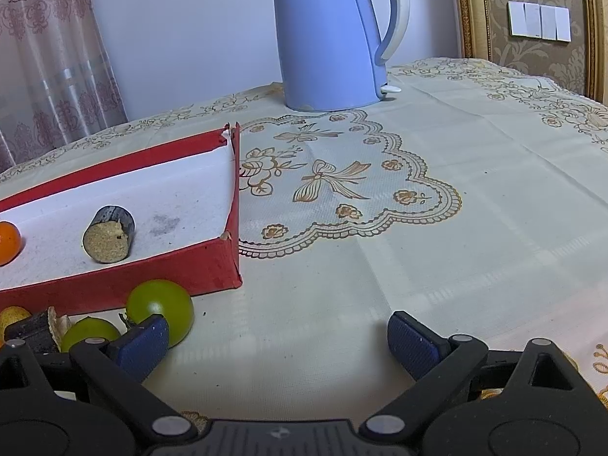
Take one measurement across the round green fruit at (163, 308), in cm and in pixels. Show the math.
Physical size ~ 3.4 cm
Endpoints: (133, 288), (191, 328)
Apparent size = sqrt((191 - 133)**2 + (328 - 288)**2) = 70 px
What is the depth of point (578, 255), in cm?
16.2
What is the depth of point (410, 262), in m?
0.192
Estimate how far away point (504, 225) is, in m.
0.200
